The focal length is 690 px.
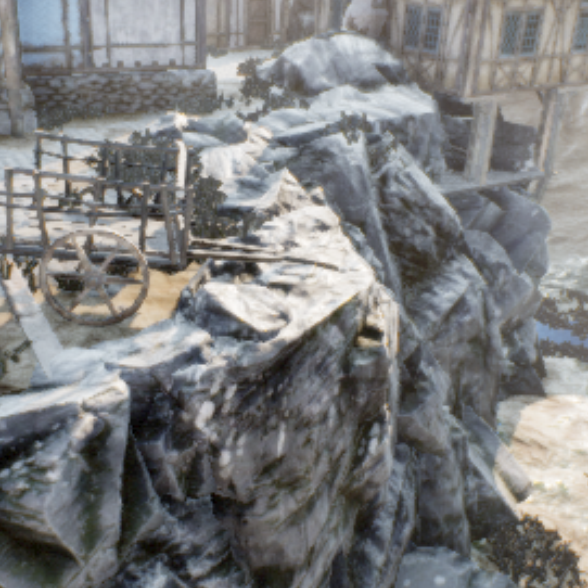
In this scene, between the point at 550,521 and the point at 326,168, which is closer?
the point at 326,168

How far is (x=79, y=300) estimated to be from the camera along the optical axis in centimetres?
762

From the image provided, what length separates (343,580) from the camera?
955 centimetres

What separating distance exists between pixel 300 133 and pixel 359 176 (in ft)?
5.99

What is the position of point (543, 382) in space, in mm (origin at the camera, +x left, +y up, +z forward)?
(-8113, -2809, 23890)

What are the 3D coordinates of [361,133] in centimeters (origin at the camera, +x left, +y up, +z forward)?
(-147, 370, 1566)

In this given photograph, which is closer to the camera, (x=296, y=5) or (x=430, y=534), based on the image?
(x=430, y=534)

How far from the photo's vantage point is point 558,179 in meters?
40.0

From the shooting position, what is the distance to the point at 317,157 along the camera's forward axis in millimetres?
14549

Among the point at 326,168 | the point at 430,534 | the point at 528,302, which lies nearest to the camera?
the point at 430,534

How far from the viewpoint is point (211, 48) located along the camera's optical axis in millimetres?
27565

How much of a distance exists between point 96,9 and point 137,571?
14.0 m

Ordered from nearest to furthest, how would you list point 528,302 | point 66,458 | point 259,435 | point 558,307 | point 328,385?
1. point 66,458
2. point 259,435
3. point 328,385
4. point 528,302
5. point 558,307

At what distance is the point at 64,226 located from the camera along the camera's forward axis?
26.6 feet

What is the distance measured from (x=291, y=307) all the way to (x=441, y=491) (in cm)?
685

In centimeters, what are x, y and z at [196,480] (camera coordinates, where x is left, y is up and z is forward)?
(102, -185, 713)

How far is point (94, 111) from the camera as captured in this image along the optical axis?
16.9 m

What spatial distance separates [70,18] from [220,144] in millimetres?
5658

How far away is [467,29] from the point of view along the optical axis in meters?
20.3

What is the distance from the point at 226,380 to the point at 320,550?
9.51ft

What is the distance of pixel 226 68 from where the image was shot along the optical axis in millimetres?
24638

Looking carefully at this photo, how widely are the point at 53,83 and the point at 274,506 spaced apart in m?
12.9

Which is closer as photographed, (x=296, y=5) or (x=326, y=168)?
(x=326, y=168)
